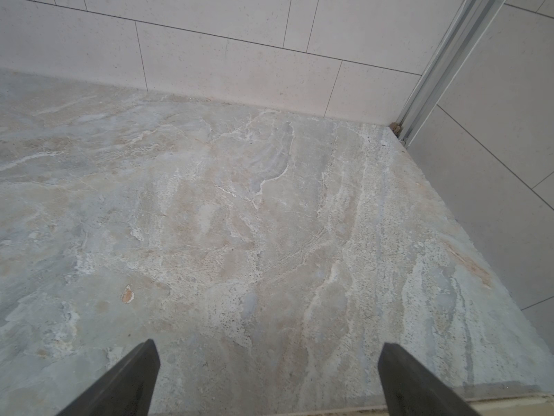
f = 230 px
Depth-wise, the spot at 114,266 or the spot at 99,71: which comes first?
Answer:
the spot at 114,266
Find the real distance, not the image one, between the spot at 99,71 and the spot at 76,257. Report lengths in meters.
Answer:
roughly 0.316 meters
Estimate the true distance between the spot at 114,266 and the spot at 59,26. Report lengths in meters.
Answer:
roughly 0.363 meters
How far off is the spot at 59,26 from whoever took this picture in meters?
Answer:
roughly 0.323 meters
